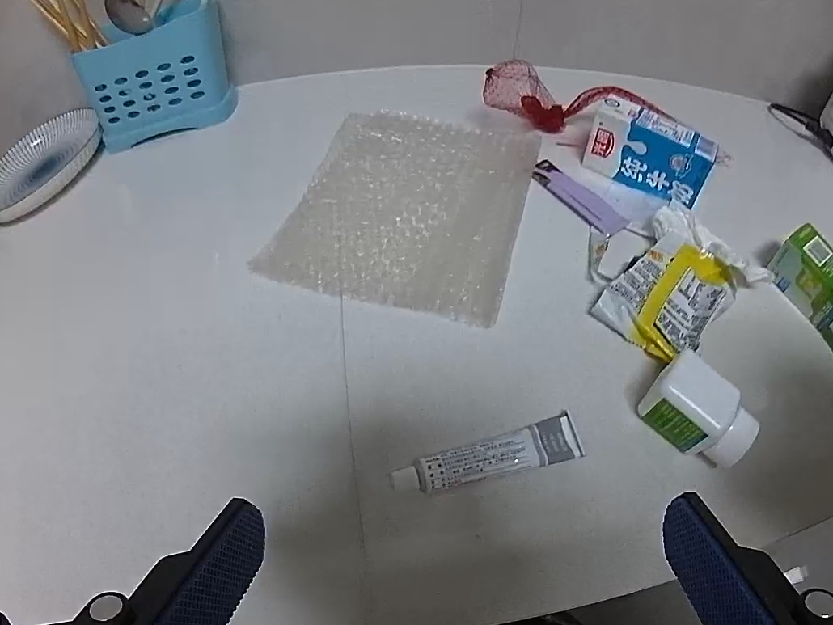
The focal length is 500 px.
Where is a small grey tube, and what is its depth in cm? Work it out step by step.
Pixel: (491, 455)
Edge pixels: (400, 490), (576, 433)
Apparent size = √((576 - 400)² + (490 - 433)²) = 185 px
Actual size ≈ 10.7 cm
Distance = focal length · actual size / apparent size = 500 · 10.7 / 185 = 28.9 cm
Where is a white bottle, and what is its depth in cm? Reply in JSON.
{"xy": [697, 409], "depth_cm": 25.6}
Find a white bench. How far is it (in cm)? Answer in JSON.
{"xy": [62, 405], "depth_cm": 26.6}
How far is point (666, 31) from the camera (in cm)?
47.3
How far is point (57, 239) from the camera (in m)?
0.34
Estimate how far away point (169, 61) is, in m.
0.35
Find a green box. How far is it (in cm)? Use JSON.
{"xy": [822, 292], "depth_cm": 32.4}
